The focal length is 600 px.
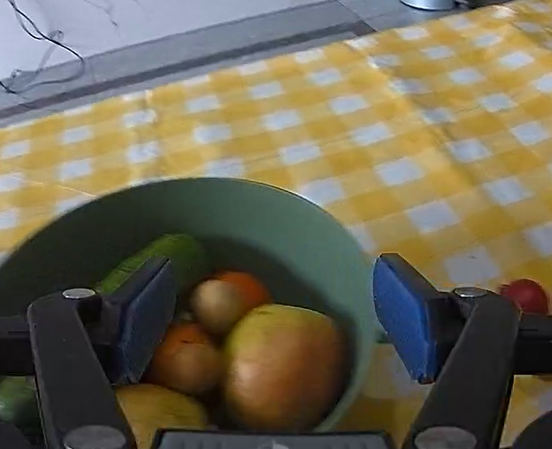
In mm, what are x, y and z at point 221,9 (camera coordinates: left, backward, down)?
(166, -1718, -645)

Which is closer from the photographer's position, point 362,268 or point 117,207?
point 362,268

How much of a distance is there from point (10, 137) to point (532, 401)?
0.514m

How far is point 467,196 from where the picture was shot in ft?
1.380

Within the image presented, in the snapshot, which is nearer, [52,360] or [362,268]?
[52,360]

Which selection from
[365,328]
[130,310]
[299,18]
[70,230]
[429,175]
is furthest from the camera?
[299,18]

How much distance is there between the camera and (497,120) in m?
0.486

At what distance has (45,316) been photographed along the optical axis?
96 mm

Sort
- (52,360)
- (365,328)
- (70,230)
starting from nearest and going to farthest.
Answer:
1. (52,360)
2. (365,328)
3. (70,230)

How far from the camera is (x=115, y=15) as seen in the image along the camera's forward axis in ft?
5.357

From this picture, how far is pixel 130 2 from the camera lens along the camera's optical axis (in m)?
1.625

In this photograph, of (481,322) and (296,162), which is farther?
(296,162)

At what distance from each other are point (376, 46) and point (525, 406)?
43.7 centimetres

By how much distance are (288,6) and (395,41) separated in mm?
1250

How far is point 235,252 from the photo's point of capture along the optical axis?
1.152ft

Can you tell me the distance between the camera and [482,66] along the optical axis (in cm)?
56.2

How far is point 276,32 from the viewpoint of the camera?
166.9 cm

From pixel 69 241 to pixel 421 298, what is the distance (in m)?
0.258

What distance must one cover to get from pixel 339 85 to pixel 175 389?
37.6 centimetres

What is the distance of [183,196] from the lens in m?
0.340

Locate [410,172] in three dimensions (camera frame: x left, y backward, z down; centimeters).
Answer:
(-10.3, -44.9, -3.8)

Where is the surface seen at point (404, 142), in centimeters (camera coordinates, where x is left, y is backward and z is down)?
(-10.6, -47.9, -6.6)

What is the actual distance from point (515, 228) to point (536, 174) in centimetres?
6.7
